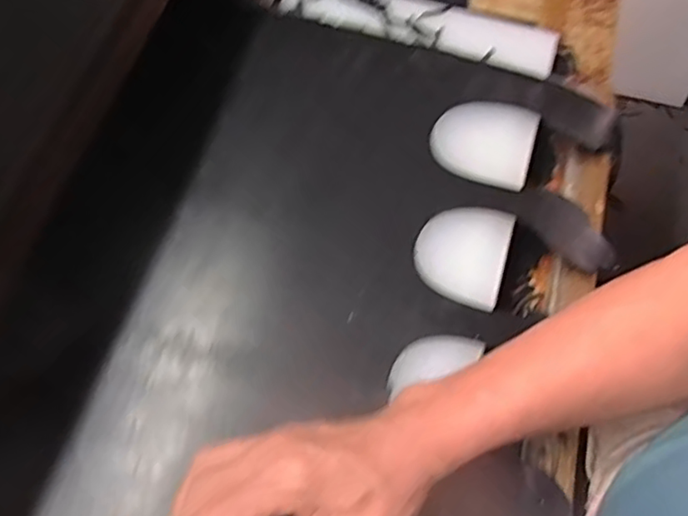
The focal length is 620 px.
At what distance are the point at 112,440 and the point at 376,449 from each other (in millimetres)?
174

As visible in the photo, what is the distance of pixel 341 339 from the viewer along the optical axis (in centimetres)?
43.0

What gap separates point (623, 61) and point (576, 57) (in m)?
1.54

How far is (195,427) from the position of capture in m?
0.39

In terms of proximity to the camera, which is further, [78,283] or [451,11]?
[451,11]

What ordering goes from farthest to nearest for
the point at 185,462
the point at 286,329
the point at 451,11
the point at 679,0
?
1. the point at 679,0
2. the point at 451,11
3. the point at 286,329
4. the point at 185,462

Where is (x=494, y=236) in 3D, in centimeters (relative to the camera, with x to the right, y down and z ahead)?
(11.2, -1.6, 45.9)

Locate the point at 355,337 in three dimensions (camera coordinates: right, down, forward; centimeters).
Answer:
(0.8, 5.5, 43.0)

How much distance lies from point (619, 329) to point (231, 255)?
262 mm

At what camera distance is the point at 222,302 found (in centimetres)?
43.6

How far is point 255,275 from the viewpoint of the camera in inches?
17.52

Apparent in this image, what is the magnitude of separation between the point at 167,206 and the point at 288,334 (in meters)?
0.13

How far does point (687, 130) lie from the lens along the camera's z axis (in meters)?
1.63

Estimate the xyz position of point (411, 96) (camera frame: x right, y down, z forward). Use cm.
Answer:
(5.7, -13.6, 51.8)

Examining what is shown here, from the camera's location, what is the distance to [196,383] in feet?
1.34

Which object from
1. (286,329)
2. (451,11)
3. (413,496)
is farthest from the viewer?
(451,11)

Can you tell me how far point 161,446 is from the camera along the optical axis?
388mm

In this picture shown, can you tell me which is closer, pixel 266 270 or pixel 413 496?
pixel 413 496

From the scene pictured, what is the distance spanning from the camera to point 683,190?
157.1 cm

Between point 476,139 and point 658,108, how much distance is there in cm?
141.7

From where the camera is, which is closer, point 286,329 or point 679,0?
point 286,329

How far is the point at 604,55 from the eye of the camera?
624 mm

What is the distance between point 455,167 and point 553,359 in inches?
7.61
